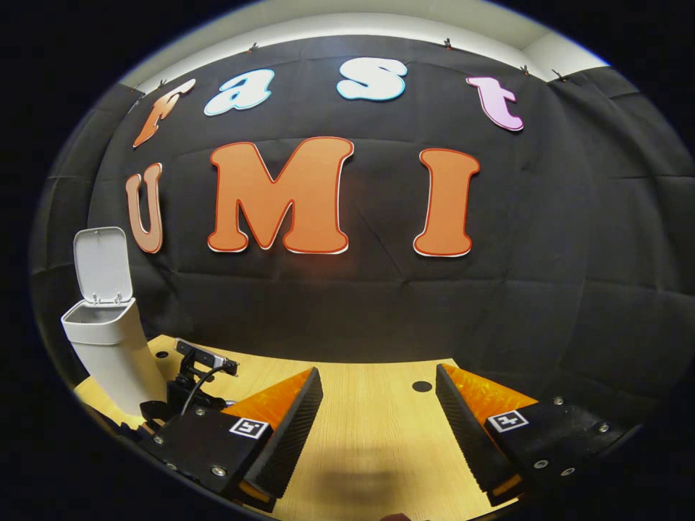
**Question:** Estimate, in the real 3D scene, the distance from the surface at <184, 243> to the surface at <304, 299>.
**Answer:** 38 centimeters

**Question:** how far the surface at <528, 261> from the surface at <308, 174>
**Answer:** 62 centimeters

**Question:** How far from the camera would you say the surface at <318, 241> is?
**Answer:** 49 centimeters

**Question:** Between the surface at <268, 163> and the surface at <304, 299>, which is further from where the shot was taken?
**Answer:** The surface at <304, 299>

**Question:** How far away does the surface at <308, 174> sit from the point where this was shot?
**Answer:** 46 centimeters

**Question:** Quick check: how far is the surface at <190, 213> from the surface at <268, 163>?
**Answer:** 26 centimeters

